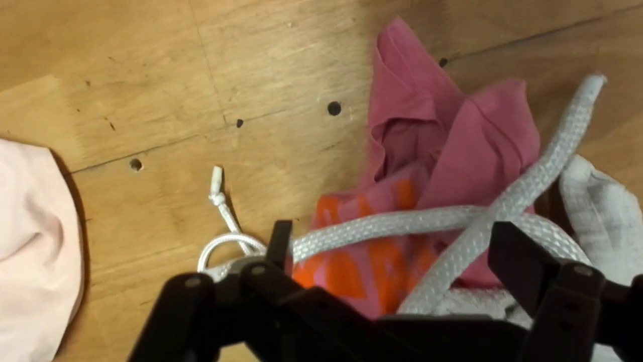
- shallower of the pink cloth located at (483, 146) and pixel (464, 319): pixel (464, 319)
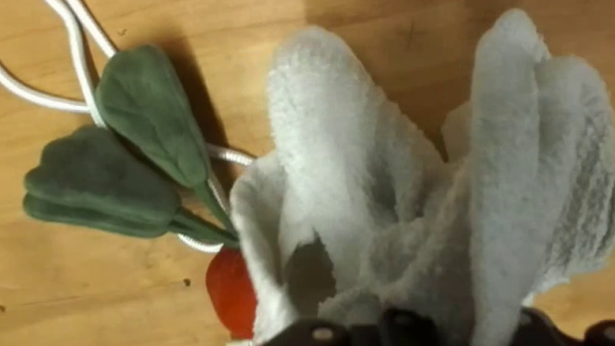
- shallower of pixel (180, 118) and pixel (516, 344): pixel (516, 344)
